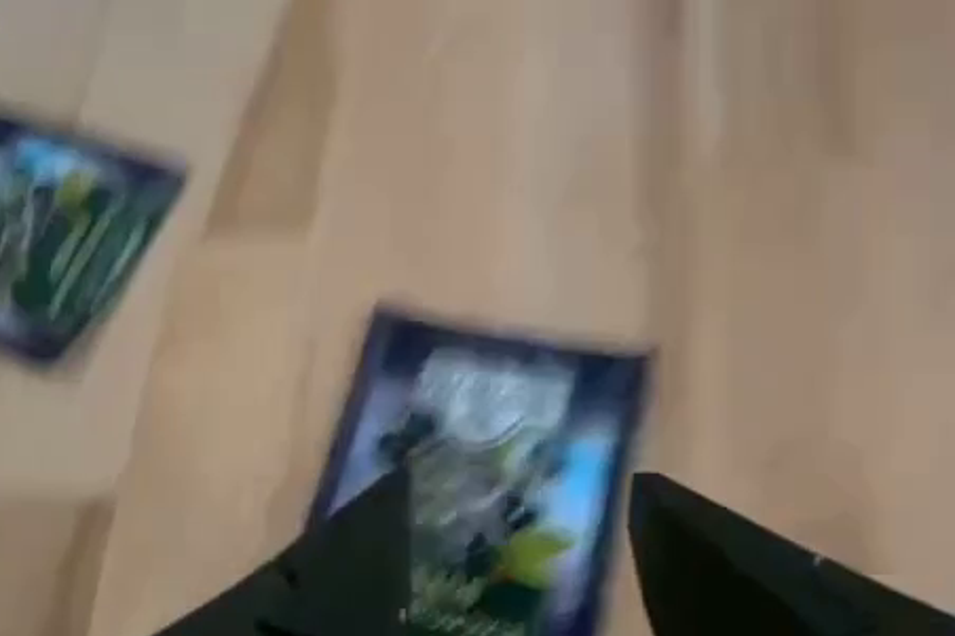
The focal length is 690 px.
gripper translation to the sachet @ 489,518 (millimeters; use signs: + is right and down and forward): -6, 20, 26
